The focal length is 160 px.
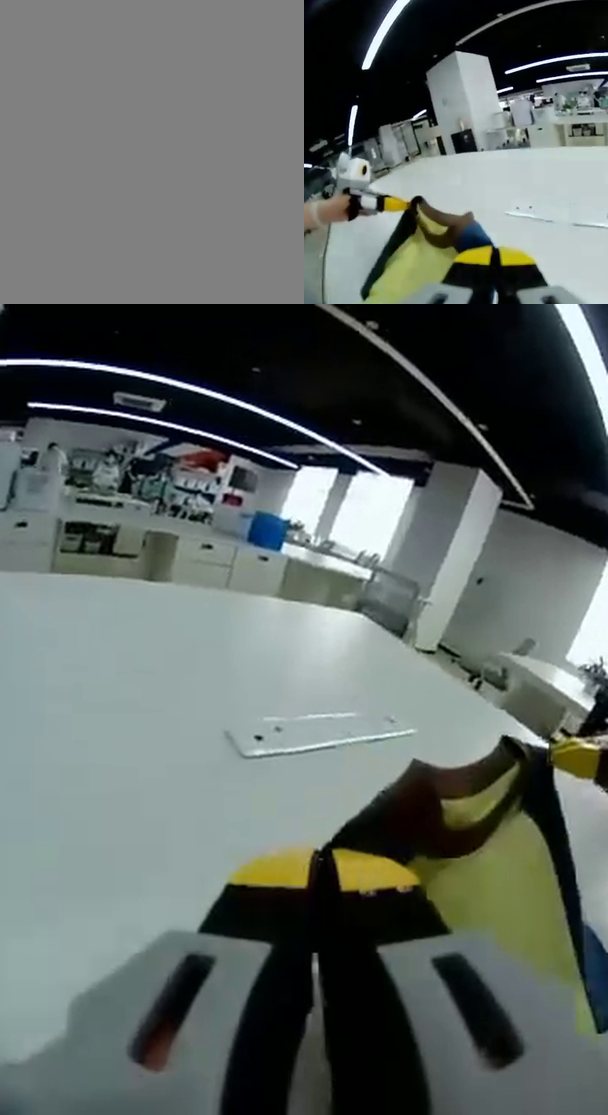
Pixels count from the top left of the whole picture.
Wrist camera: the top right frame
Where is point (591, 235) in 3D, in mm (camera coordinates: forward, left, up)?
(173, -236, -147)

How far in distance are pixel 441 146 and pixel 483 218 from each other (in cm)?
341.1

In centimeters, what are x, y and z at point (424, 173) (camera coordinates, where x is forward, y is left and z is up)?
(107.7, 22.1, -14.5)

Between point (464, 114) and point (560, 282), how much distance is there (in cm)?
285.3

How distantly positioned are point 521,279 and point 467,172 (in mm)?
742

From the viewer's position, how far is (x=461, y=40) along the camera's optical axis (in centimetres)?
248.9

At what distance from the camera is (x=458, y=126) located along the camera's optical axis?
9.963ft

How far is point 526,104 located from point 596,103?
13.202 feet

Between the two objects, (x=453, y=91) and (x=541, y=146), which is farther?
(x=453, y=91)

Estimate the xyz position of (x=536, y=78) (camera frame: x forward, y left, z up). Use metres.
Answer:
(4.904, -2.816, 2.917)

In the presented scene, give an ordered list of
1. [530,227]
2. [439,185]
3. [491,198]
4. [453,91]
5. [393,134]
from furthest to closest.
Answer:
[393,134], [453,91], [439,185], [491,198], [530,227]

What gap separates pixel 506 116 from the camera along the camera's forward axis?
255.8cm

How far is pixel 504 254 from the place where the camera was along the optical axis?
83 mm

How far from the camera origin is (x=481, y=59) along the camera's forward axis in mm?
3042

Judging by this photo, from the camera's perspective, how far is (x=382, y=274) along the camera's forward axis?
24.1 cm

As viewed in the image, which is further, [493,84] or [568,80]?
[568,80]

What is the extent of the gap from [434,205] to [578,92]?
6108mm

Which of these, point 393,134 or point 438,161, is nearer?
point 438,161

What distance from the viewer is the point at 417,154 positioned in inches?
237.62

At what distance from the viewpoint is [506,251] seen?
0.087 m

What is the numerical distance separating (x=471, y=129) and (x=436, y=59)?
186.4 cm

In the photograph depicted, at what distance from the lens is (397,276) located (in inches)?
9.09

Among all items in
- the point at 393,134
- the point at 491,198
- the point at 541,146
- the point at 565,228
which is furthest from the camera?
the point at 393,134
